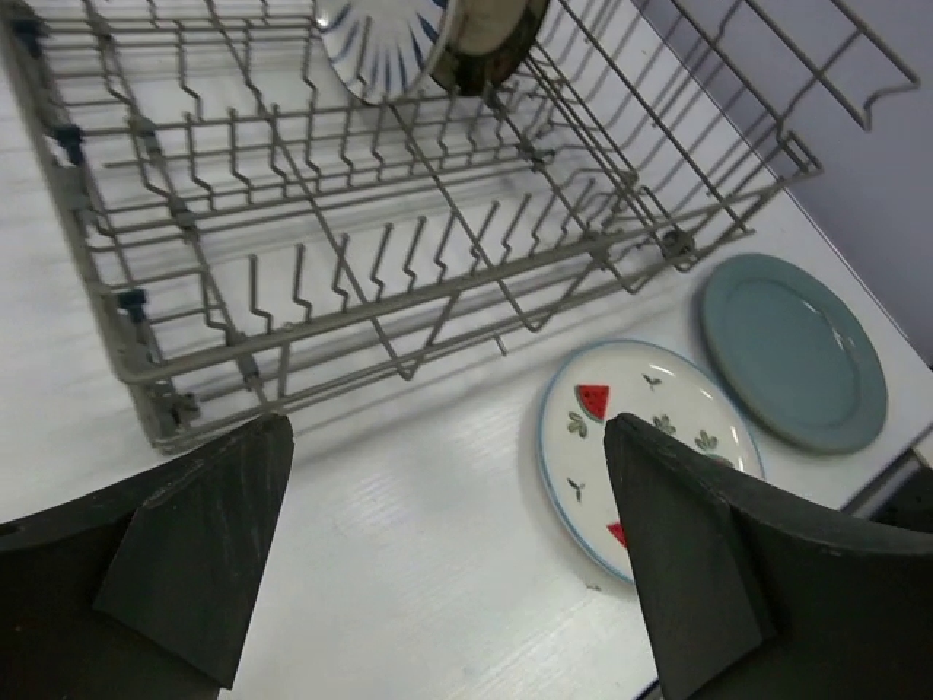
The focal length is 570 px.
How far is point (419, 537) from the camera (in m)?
0.372
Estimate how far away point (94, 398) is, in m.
0.342
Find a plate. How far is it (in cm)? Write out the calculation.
Pixel: (795, 356)
Edge pixels: (713, 274), (876, 437)
Apparent size = √((876 − 713)² + (437 − 274)²) = 231 px
Actual size ≈ 21.5 cm
Distance from the camera = focal length × actual size / apparent size = 570 × 21.5 / 231 = 53.1 cm
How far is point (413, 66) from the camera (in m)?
0.429
